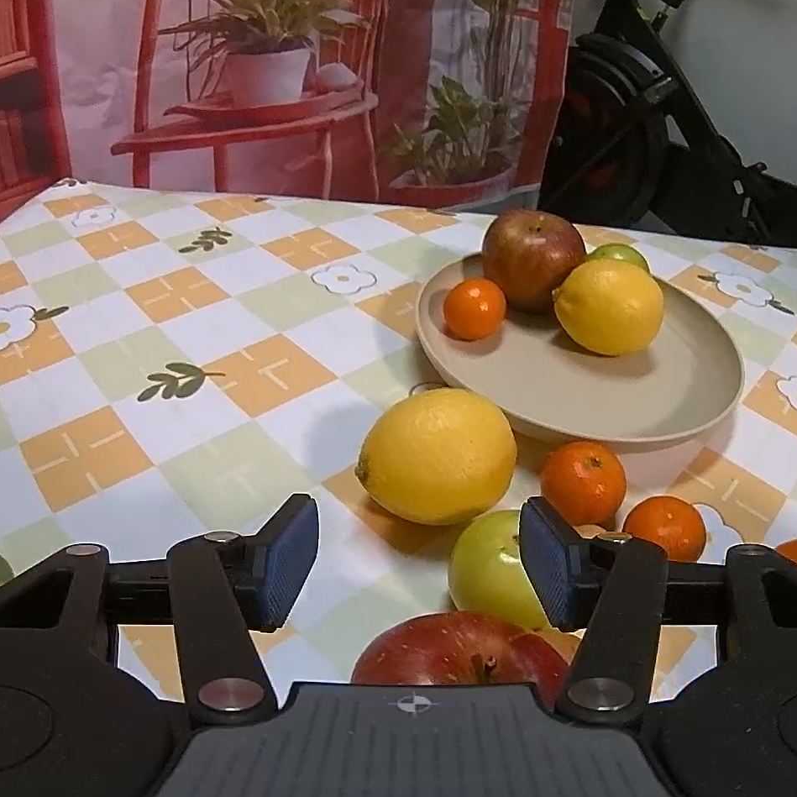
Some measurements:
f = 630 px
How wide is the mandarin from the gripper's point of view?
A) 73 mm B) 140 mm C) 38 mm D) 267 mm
C)
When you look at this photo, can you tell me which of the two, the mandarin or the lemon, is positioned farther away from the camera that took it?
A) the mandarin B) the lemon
A)
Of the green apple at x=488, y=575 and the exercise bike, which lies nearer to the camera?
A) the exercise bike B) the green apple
B)
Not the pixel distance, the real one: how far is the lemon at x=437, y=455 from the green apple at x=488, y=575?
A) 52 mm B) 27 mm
A)
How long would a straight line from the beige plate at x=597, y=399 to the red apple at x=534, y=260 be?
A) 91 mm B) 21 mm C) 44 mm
A)
